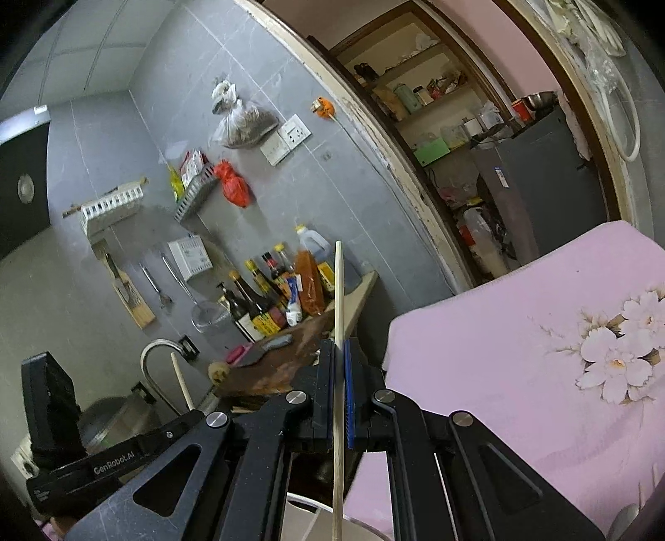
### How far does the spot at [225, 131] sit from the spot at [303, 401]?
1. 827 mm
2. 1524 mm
1. 827 mm

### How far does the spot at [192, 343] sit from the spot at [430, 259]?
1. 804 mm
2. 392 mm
1. 804 mm

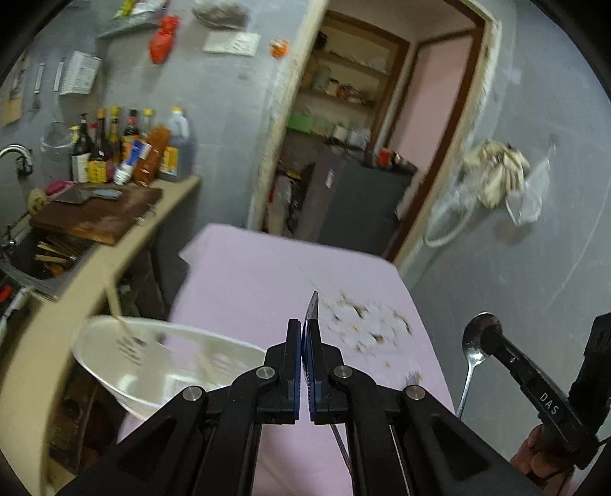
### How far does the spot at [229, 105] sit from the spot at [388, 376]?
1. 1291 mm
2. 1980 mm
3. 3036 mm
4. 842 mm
4. 842 mm

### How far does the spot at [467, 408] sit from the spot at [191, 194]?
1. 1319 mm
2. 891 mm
1. 1319 mm

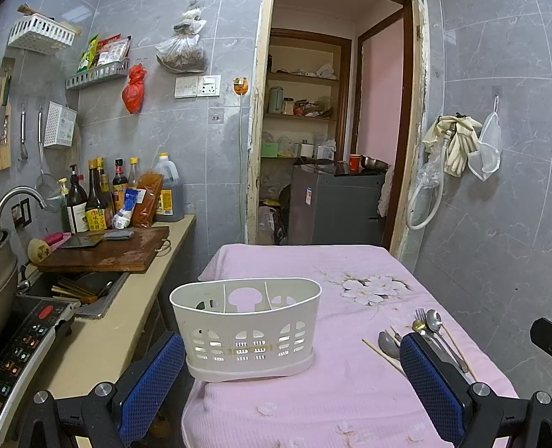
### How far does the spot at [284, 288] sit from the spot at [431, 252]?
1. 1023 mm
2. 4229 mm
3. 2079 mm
1. 1023 mm

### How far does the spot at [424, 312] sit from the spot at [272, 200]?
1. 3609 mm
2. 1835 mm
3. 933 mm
2. 1835 mm

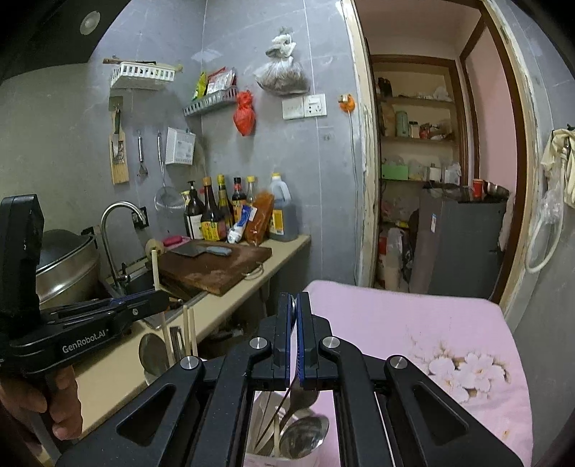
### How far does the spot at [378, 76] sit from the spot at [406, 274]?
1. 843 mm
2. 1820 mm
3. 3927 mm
2. 1820 mm

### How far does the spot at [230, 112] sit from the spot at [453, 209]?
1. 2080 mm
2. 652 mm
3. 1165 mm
3. 1165 mm

